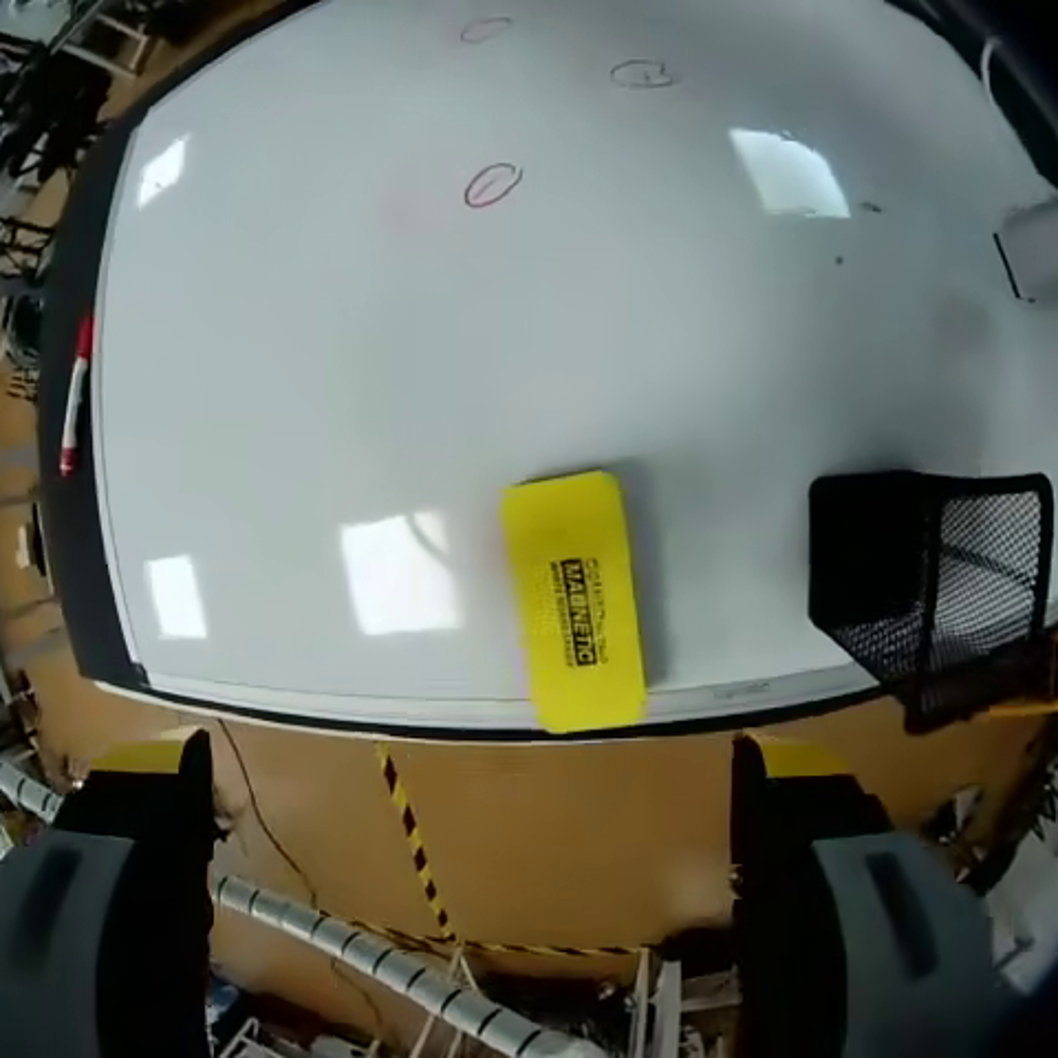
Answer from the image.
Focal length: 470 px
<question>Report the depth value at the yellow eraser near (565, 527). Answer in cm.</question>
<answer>around 17.8 cm</answer>
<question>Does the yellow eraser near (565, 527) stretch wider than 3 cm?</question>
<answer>yep</answer>
